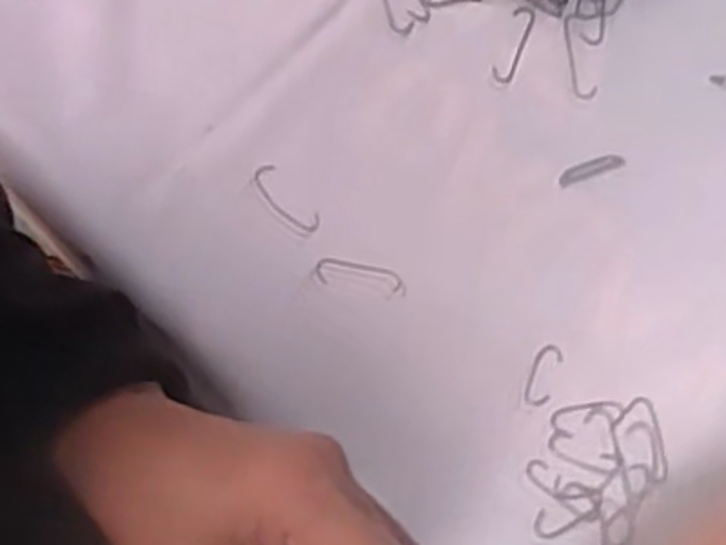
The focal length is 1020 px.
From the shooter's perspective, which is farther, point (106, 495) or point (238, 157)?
point (238, 157)

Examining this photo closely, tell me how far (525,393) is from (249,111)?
0.19 meters

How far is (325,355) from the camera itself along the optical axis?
0.47 metres

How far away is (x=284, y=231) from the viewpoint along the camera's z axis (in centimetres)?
48.7

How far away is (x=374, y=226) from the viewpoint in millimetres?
489

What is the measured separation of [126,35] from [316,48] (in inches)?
3.77

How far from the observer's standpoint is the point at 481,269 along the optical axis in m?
0.48

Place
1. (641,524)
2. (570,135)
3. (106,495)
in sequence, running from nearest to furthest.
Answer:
(106,495), (641,524), (570,135)

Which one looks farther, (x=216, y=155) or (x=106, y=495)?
(x=216, y=155)

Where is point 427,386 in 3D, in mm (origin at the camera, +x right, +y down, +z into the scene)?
(30, 52, 471)

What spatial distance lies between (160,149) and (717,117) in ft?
0.89

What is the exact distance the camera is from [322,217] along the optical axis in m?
0.49

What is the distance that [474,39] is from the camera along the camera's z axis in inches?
20.05

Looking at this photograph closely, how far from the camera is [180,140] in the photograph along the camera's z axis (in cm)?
49.7

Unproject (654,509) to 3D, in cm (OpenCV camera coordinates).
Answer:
(12.9, 10.5, 45.3)

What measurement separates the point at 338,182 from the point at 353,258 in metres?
0.04

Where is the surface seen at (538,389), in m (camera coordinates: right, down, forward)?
(0.080, 0.054, 0.469)

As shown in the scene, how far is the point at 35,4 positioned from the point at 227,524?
0.33 meters

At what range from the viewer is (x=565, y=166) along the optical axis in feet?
1.62

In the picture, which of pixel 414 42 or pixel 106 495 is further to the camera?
pixel 414 42

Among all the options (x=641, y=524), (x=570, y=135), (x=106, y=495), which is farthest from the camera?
(x=570, y=135)

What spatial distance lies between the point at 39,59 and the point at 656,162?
1.008ft

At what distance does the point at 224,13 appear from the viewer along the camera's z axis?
513 millimetres
